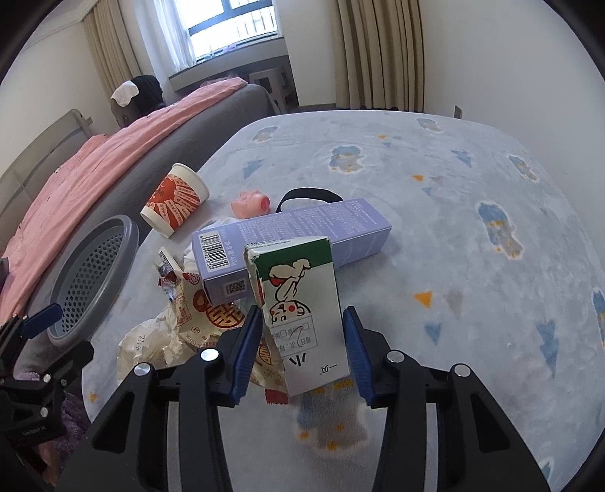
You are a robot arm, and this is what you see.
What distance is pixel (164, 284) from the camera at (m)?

It's about 0.146 m away.

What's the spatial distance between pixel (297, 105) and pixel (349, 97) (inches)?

My estimate is 22.8 in.

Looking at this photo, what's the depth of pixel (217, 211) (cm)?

I'd estimate 28.8 cm.

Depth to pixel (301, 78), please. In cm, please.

Around 155.5 cm.

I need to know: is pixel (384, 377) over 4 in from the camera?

no

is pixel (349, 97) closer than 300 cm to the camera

yes

